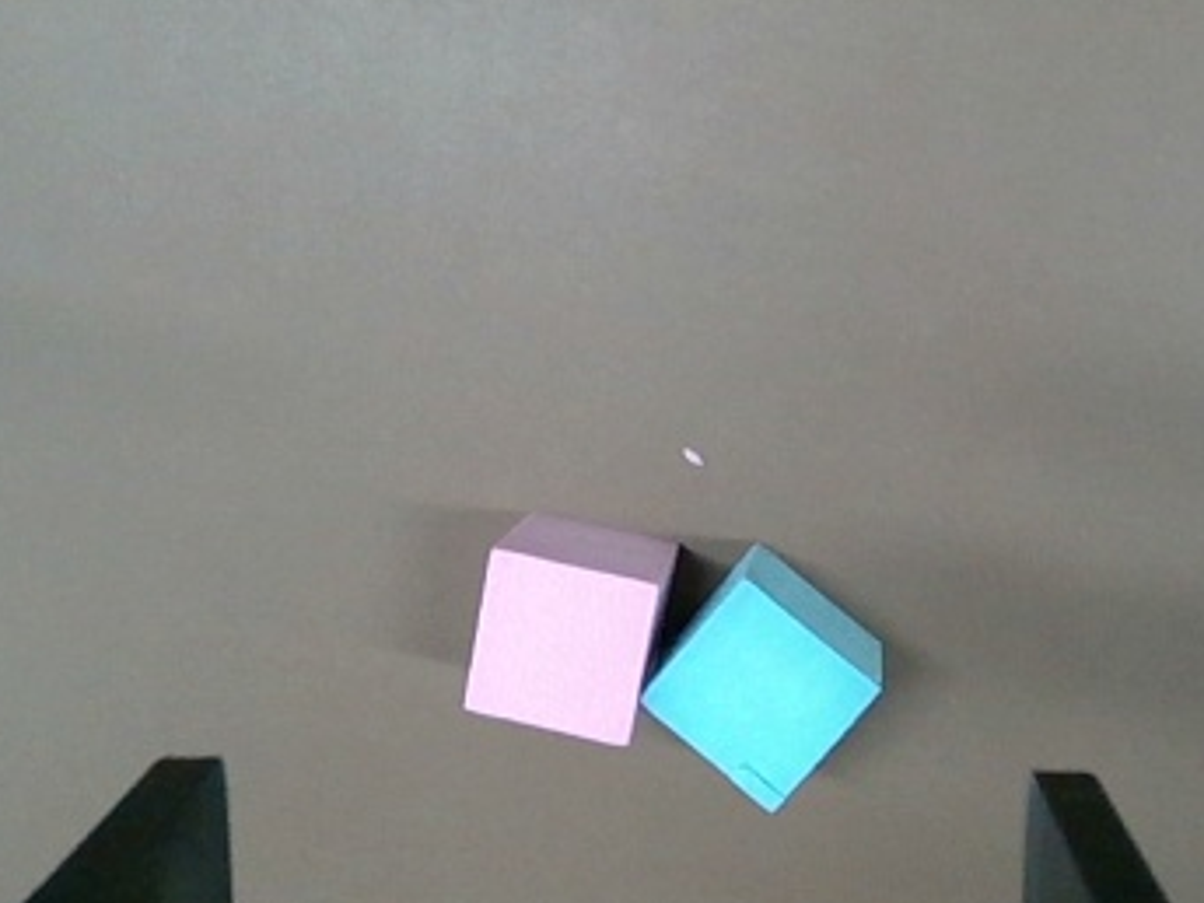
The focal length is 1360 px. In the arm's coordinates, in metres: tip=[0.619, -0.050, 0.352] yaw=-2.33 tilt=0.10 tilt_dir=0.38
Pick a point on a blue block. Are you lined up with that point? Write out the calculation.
Blue block: at (761, 687)
Spot straight below the gripper: (775, 446)
Offset right in the picture ≈ -0.003 m
Offset up in the picture ≈ -0.076 m
Picture right, in the arm's axes = (cos(yaw), sin(yaw)) = (cos(-2.33), sin(-2.33)) = (-0.688, -0.725)
Picture up, in the arm's axes = (-sin(yaw), cos(yaw)) = (0.725, -0.688)
Move = offset right · picture right + offset up · picture up = -0.003 · (-0.688, -0.725) + (-0.076) · (0.725, -0.688) = (-0.053, 0.054) m
Target = tip + move = (0.619, -0.050) + (-0.053, 0.054) = (0.566, 0.004) m
Length of the move = √((-0.053)² + 0.054²) = 0.076 m
Lined up (within 0.02 m)? 0.076 ≥ 0.02, so no
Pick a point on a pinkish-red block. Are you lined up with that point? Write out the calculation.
Pinkish-red block: at (575, 589)
Spot straight below the gripper: (775, 446)
Offset right in the picture ≈ -0.067 m
Offset up in the picture ≈ -0.041 m
Picture right, in the arm's axes = (cos(yaw), sin(yaw)) = (cos(-2.33), sin(-2.33)) = (-0.688, -0.725)
Picture up, in the arm's axes = (-sin(yaw), cos(yaw)) = (0.725, -0.688)
Move = offset right · picture right + offset up · picture up = -0.067 · (-0.688, -0.725) + (-0.041) · (0.725, -0.688) = (0.016, 0.077) m
Target = tip + move = (0.619, -0.050) + (0.016, 0.077) = (0.635, 0.027) m
Length of the move = √(0.016² + 0.077²) = 0.079 m
Lined up (within 0.02 m)? 0.079 ≥ 0.02, so no
